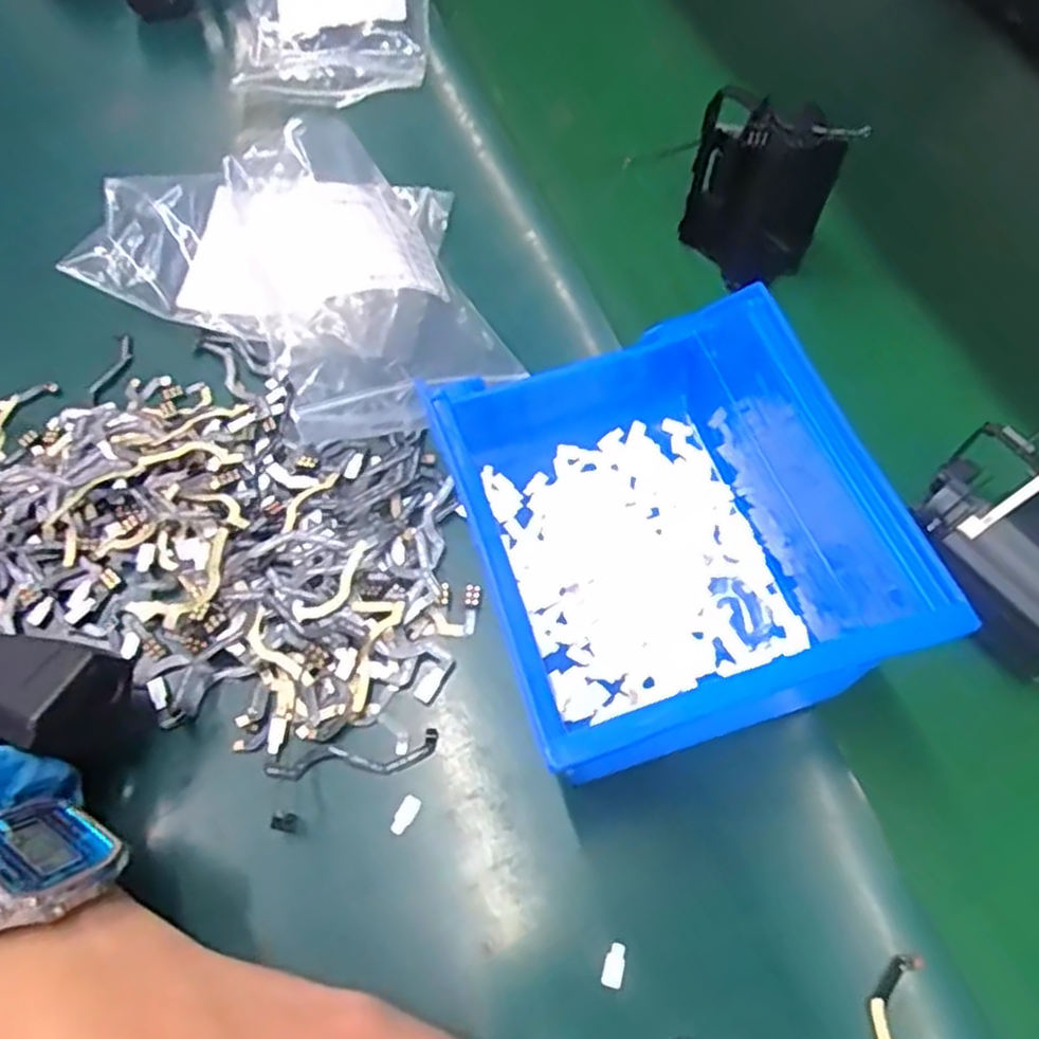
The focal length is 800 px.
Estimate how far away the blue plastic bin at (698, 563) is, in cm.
24.6
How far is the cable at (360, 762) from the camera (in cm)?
24.9
